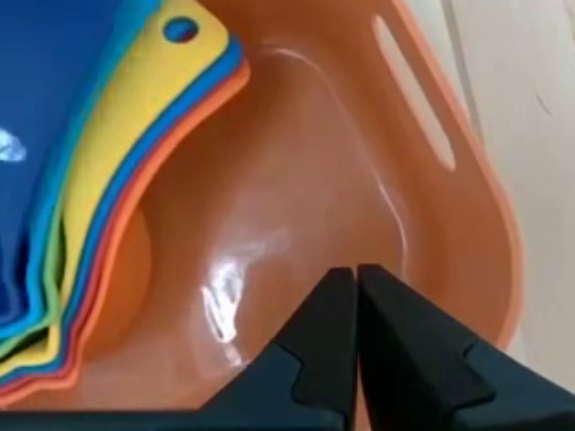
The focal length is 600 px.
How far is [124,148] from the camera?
0.551 feet

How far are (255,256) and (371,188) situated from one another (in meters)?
0.051

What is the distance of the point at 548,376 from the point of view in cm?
21.0

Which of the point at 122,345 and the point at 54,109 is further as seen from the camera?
the point at 122,345

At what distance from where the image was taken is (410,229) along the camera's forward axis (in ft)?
0.735

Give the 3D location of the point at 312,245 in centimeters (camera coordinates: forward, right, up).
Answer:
(22.9, 1.0, -1.1)

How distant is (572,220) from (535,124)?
3.7 cm

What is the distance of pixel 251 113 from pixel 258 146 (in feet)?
0.044

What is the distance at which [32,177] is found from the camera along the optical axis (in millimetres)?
158

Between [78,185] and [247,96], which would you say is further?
[247,96]

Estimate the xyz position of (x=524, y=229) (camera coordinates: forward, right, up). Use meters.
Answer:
(0.215, 0.086, -0.005)

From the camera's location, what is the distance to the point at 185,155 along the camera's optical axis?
0.231 m

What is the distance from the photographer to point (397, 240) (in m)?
0.226

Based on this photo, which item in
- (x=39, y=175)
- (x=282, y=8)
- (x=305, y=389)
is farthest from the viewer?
(x=282, y=8)

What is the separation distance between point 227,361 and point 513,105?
144mm

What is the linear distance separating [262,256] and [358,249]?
0.037 metres

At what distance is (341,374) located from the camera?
67 millimetres

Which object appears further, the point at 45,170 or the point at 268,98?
the point at 268,98

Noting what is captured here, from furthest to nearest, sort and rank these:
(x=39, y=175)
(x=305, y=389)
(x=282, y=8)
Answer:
(x=282, y=8)
(x=39, y=175)
(x=305, y=389)

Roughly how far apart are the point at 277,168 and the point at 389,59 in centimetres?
5.9

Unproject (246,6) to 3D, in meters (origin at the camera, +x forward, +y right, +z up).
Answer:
(0.207, -0.015, 0.074)

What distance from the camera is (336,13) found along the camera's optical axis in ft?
0.658

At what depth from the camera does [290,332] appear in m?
0.078
